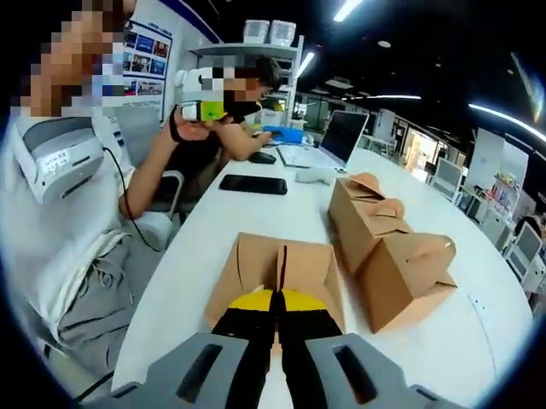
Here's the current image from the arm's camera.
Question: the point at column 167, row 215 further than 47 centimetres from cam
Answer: yes

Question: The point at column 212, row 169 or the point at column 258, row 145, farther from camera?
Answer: the point at column 212, row 169

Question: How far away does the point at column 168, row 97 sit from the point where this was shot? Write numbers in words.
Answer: one hundred fifty-nine centimetres

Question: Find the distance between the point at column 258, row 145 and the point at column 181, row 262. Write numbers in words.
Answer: sixty-one centimetres

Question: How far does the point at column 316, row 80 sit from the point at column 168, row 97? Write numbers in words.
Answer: four hundred ninety-four centimetres

